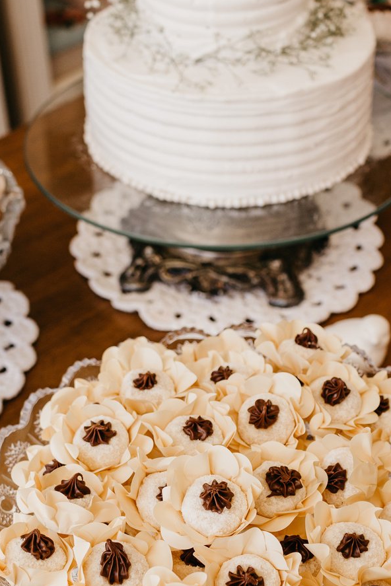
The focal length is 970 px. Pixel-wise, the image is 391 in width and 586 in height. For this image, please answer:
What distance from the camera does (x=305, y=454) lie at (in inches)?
26.0

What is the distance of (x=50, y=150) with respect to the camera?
1208 millimetres

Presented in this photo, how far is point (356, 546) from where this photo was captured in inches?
23.8

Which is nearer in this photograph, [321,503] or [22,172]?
[321,503]

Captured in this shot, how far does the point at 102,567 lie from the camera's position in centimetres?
61

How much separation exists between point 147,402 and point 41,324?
0.37m

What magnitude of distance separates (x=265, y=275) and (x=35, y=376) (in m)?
0.28

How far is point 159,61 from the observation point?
997 mm

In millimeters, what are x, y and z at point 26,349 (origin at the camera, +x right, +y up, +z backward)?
(-179, -61, -1033)

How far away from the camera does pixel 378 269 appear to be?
114 centimetres

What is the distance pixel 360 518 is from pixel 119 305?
520 mm

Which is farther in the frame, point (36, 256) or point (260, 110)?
point (36, 256)

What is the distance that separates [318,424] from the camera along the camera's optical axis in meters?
0.70

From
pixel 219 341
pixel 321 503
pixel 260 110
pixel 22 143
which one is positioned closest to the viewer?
pixel 321 503

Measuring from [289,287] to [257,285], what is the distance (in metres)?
0.05

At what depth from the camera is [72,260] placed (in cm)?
117

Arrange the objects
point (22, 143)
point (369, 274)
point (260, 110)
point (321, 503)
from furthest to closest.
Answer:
1. point (22, 143)
2. point (369, 274)
3. point (260, 110)
4. point (321, 503)

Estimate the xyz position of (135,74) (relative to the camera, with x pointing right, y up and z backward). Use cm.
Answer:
(-6, 22, -98)

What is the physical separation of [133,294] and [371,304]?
0.27 meters

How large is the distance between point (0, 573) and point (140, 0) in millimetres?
645

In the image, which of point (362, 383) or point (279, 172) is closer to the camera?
point (362, 383)

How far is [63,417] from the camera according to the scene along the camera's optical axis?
708mm

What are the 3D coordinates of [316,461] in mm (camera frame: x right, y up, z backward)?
(84, -116, -662)
